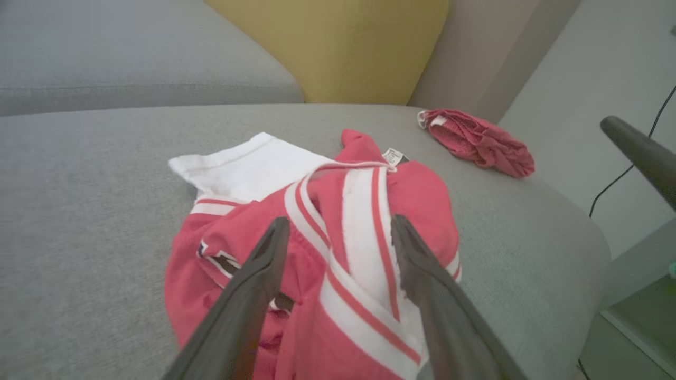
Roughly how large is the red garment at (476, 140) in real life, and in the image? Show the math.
Real size ≈ 21.6 cm
Edges: (418, 114), (534, 166)
Size in pixels = sqrt((534 - 418)^2 + (166 - 114)^2) = 127 px
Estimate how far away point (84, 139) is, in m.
0.23
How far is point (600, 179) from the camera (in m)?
0.65
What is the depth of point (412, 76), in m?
0.70
